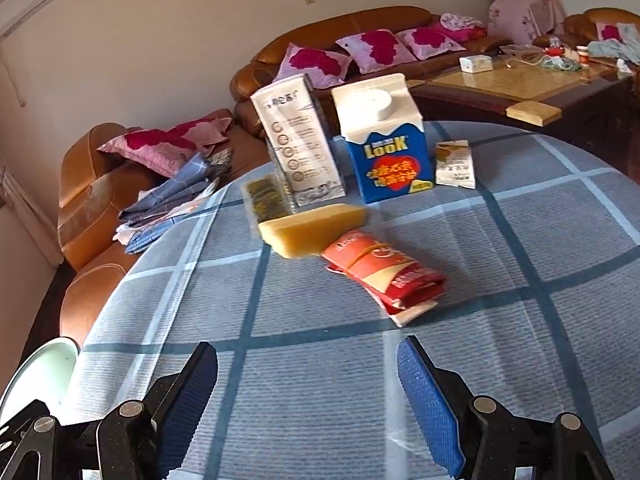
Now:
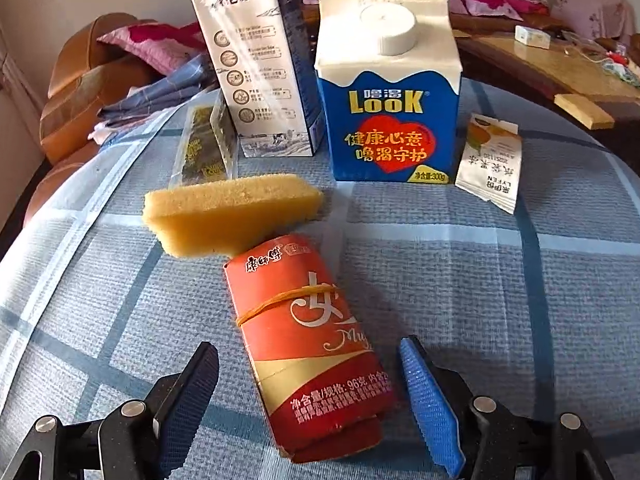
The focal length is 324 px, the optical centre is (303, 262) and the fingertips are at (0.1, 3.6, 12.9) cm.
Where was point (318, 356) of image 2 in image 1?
[396, 264]
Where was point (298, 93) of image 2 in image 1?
[331, 155]
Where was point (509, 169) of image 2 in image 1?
[465, 166]
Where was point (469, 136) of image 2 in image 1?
[438, 156]
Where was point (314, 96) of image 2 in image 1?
[340, 156]
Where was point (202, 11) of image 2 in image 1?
[262, 110]
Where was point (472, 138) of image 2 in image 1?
[439, 156]
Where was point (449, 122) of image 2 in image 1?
[423, 150]
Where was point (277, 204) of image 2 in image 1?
[343, 216]
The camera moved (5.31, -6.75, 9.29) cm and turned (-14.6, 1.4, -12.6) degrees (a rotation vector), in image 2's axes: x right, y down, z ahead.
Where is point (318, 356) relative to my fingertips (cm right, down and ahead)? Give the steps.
Same point in image 1: (396, 264)
Lens distortion: small
With the camera's turn undone = (396, 264) rotated by (14.6, -1.4, 12.6) degrees = (396, 201)
Disparity in y = 201 - 356 = -155 px
Pixels from centre = 201 - 262 = -61 px
Depth = (focal length * move down - pixels from centre * move ahead) / disparity = (324 * (-6.75) - (-61) * 9.29) / (-155) = (-2187 - (-566.69)) / (-155) = -1620.31 / (-155) = 10.5 cm
Right of the camera ~ 0.5 cm
Down from the camera ~ 3.2 cm
Offset = (right, down, depth) - fingertips = (0.5, 3.2, 10.5) - (0.1, 3.6, 12.9) = (0.4, -0.4, -2.4) cm
If I closed now, would that point be between the fingertips? maybe
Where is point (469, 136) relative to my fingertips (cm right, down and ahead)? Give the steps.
Same point in image 1: (438, 156)
Lens distortion: too large to triangulate
Estimated depth ~ 16.6 cm
Right of the camera ~ 10.0 cm
Down from the camera ~ -7.6 cm
Offset = (right, down, depth) - fingertips = (10.0, -7.6, 16.6) - (0.1, 3.6, 12.9) = (9.9, -11.2, 3.7) cm
If I closed now, would that point be between the fingertips? no
